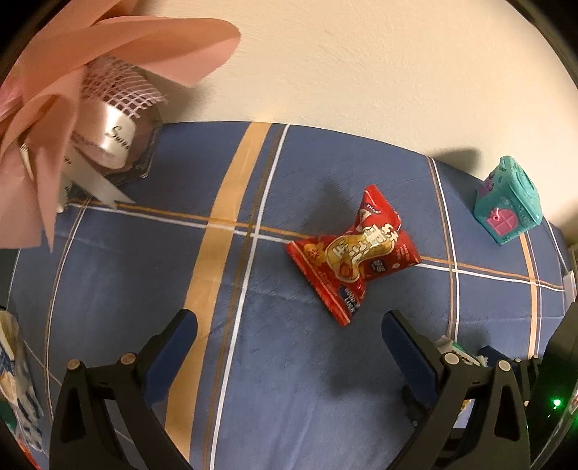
**farther from camera: the spot at pixel (225, 250) than the spot at pixel (279, 401)?
A. No
B. Yes**
B

**Nearer to camera: the spot at pixel (216, 213), or the red crinkled peanut-snack packet seen at (356, 253)?
A. the spot at pixel (216, 213)
B. the red crinkled peanut-snack packet seen at (356, 253)**
B

**How far into the scene is the spot at pixel (233, 428), counting from the camera?
A. 6.6 cm
B. 12.6 cm**
B

**Please tell me the depth of the spot at pixel (362, 392) as seen from the camera.
A. 50.6 cm
B. 14.1 cm
C. 7.4 cm
D. 26.7 cm**
B

**How distant is the spot at pixel (225, 250) from the red crinkled peanut-snack packet seen at (356, 253)?
A. 18.8 cm
B. 60.7 cm
C. 10.4 cm
D. 33.8 cm**
C

**The spot at pixel (362, 259) — depth?
A. 14.3 cm
B. 25.4 cm
C. 45.3 cm
D. 80.7 cm**
A

